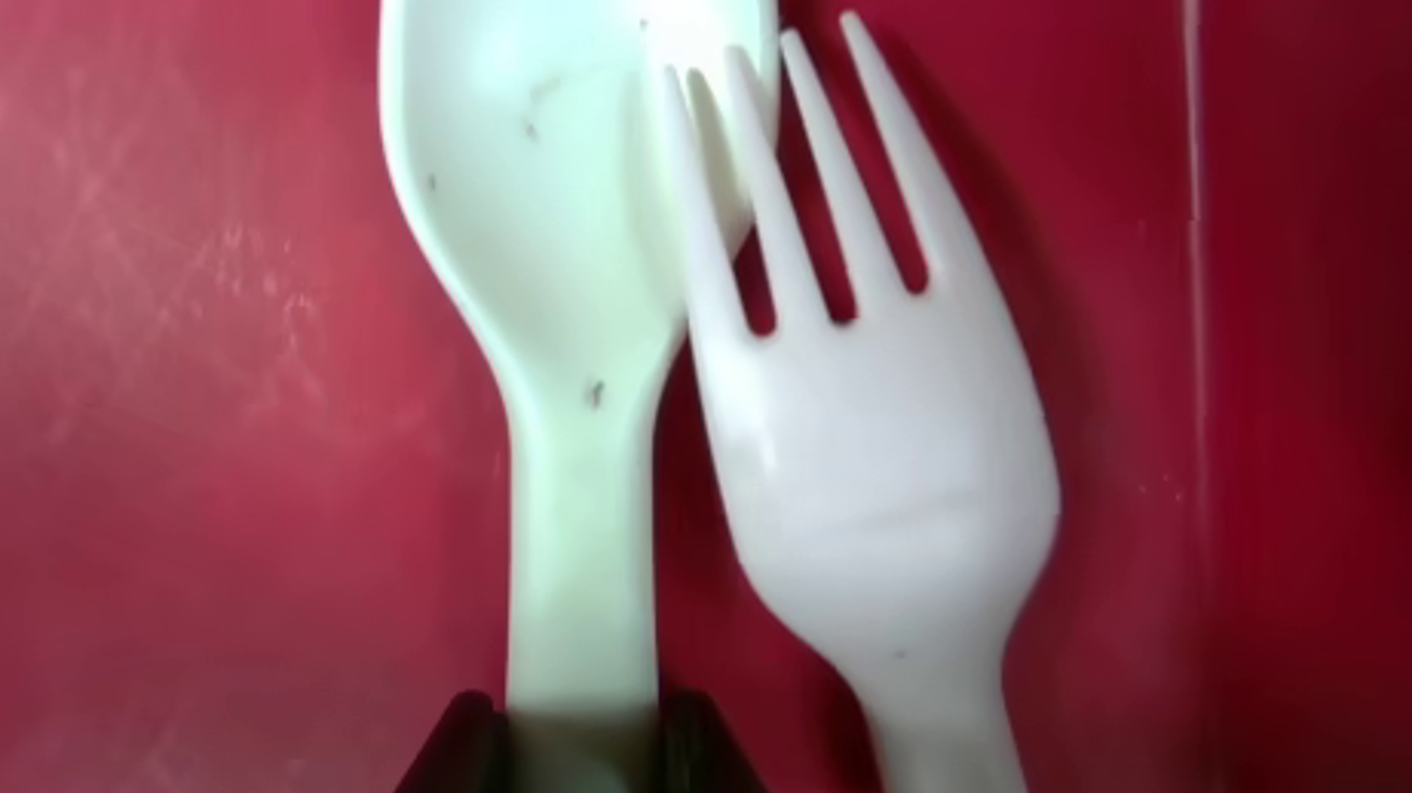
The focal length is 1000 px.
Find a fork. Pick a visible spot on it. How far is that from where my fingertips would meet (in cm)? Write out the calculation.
Where the fingertips would meet: at (580, 740), depth ≈ 9.5 cm
Fork: at (880, 442), depth ≈ 7.7 cm
Ahead = object depth − fingertip depth = 7.7 − 9.5 = -1.8 cm
Right of the fingertips ≈ 2.3 cm
Down from the fingertips ≈ -3.0 cm
Straight-line distance = √(ahead² + right² + down²) = √((-1.8)² + 2.3² + (-3.0)²) = 4.2 cm
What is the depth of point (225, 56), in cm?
9.7
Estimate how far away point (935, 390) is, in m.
0.077
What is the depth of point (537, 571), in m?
0.083
